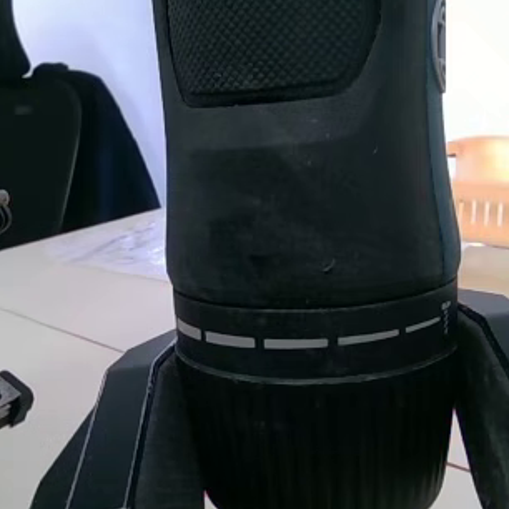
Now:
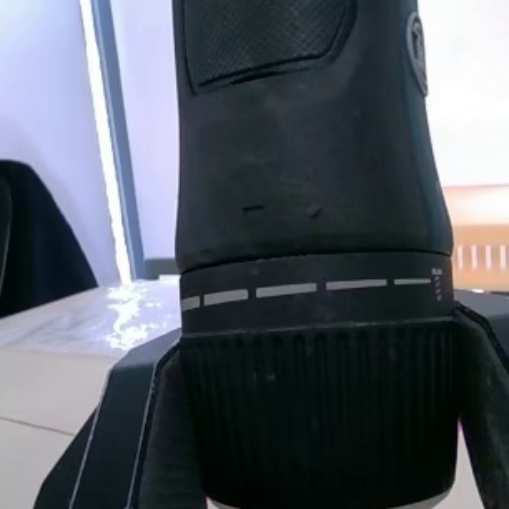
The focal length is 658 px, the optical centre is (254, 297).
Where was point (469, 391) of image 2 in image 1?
on the gripper
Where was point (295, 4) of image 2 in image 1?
moved
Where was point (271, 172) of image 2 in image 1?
moved
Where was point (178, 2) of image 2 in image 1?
moved
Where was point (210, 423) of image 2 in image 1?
on the gripper
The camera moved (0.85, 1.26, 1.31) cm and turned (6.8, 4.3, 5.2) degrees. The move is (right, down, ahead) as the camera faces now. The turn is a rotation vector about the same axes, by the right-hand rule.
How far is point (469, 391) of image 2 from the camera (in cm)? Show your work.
Same point in image 1: it moves with the camera, so can't triangulate
Depth by eye ≈ 8.3 cm
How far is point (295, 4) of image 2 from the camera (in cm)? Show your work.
Same point in image 1: it moved, so can't triangulate
Depth by eye ≈ 7.9 cm
